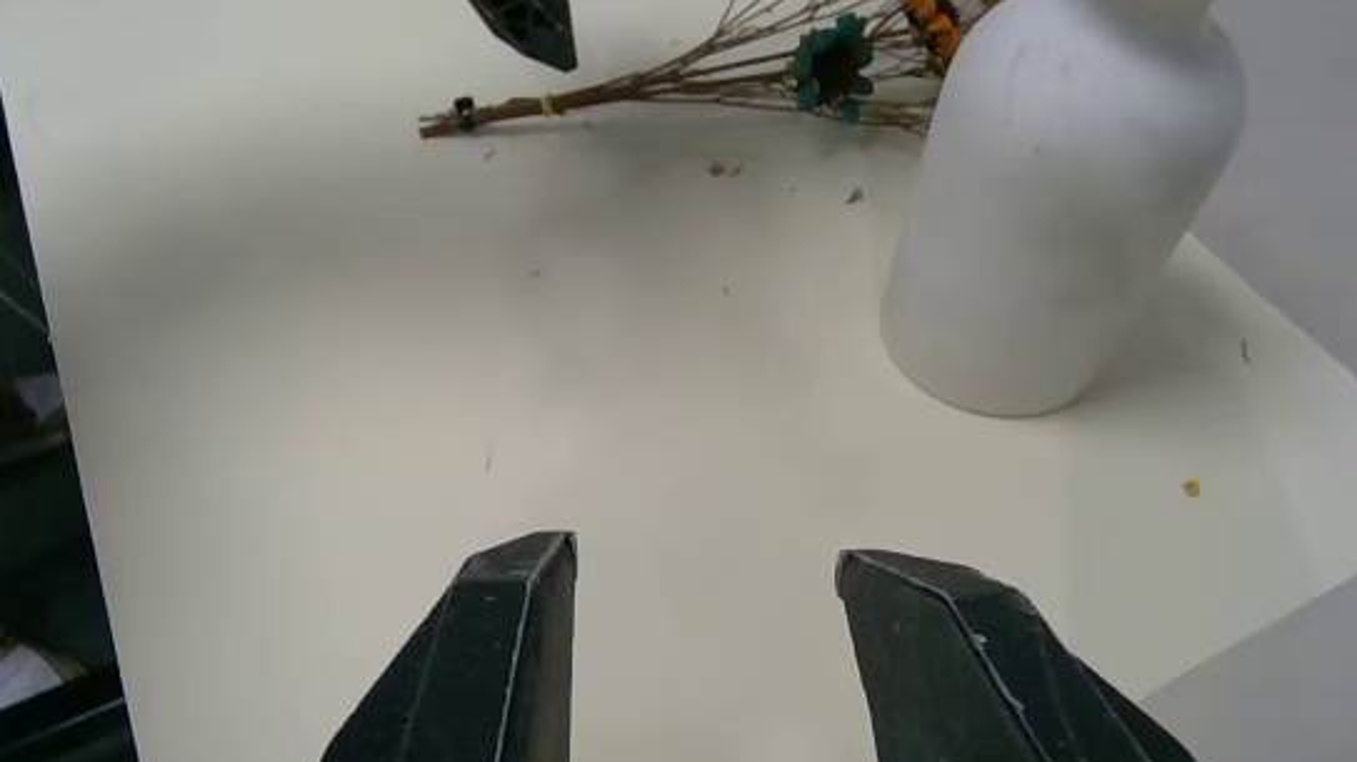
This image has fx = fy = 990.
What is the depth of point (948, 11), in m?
0.383
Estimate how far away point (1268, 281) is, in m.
0.372
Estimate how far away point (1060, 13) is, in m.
0.246
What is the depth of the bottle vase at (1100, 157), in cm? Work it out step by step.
True span: about 7.6 cm
Edge pixels: (942, 85), (1203, 204)
Span in the image = sqrt((1203 - 942)^2 + (204 - 85)^2) = 287 px
Distance = focal length * true span / span in the image = 990 * 7.6 / 287 = 26.2 cm
